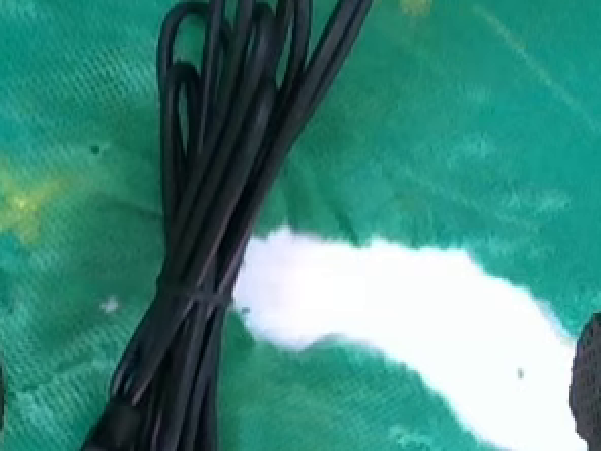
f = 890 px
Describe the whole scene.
A folded bundle of black cable lies on a green surface with yellow patches. A large, irregular white area stretches from beside the bundle toward the lower right. Dark shapes show at the left and right edges of the view.

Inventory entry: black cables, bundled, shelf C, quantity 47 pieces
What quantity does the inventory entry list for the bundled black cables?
47 pieces

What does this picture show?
It shows a bundled black cable lying on a green surface with a large white patch.

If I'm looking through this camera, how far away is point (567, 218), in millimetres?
168

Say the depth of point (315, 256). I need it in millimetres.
155

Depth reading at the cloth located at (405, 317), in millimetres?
160

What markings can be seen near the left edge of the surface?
There is a blurry yellow patch on the green near the left edge.

